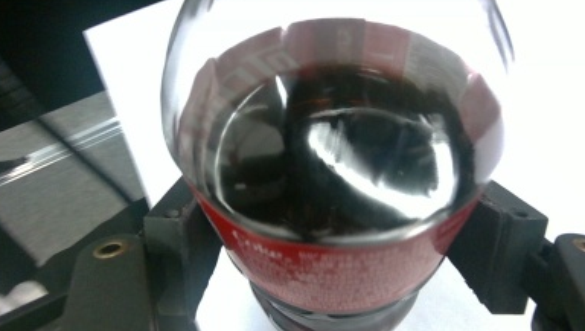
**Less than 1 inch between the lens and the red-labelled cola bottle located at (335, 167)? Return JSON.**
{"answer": false}

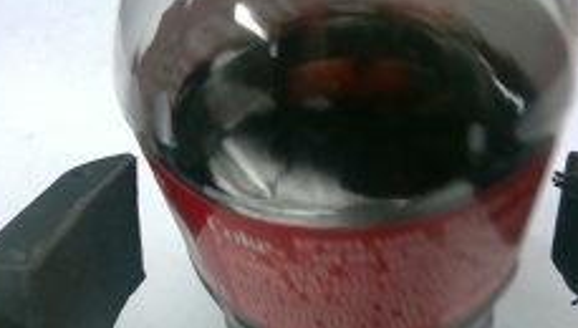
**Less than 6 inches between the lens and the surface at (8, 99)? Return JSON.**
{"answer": false}

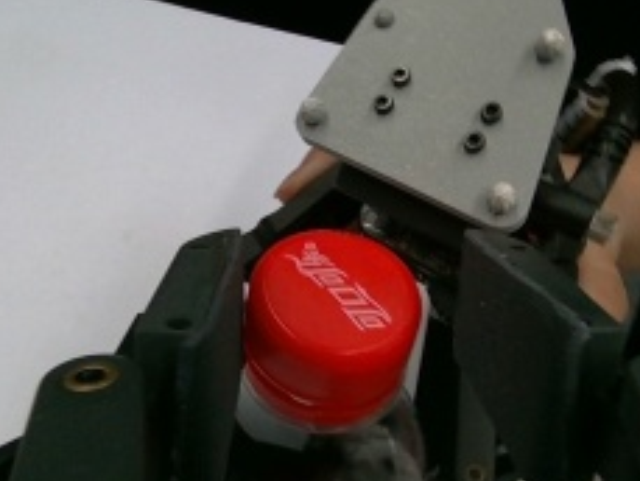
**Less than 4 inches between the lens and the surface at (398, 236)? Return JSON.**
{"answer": false}

